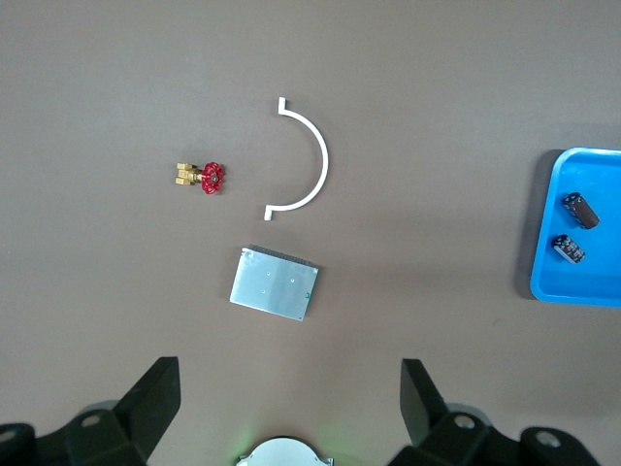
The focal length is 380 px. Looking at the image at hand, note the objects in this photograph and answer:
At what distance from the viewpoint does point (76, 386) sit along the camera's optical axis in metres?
0.71

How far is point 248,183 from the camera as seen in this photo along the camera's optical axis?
2.088 ft

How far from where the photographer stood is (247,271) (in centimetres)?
62.7

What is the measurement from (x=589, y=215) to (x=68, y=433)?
29.12 inches

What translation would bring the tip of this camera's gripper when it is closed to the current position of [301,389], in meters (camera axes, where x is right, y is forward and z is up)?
(-0.013, 0.547, -0.227)

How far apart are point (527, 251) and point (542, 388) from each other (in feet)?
0.90

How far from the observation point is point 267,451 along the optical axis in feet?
2.36

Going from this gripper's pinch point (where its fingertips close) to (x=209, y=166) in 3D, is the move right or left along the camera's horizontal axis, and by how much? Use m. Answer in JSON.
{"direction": "left", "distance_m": 0.155}

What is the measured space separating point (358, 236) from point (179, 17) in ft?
1.49

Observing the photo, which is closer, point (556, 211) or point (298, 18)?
point (298, 18)

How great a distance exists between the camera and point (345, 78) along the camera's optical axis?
0.60 m

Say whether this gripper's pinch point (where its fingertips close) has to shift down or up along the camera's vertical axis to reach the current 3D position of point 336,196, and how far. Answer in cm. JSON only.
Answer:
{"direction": "up", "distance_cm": 13.1}

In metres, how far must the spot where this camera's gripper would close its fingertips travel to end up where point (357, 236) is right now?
0.50

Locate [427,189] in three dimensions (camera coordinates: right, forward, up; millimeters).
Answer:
(194, 639, 81)

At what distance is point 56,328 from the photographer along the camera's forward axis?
0.69 metres

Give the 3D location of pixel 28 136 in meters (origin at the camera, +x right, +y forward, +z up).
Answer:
(-0.475, 0.621, 0.168)

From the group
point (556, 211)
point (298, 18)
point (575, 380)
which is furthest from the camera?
point (575, 380)

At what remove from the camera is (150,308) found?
68.0cm

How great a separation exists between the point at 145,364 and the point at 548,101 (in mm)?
845

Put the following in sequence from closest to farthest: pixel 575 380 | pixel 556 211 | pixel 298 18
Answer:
pixel 298 18 → pixel 556 211 → pixel 575 380

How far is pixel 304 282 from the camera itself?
0.63 meters

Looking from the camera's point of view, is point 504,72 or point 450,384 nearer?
point 504,72

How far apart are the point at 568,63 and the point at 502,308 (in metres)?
0.42

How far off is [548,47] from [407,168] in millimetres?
291

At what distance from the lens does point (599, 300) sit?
64.9cm

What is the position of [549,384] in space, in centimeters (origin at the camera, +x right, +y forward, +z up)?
(45.1, 71.1, -28.2)
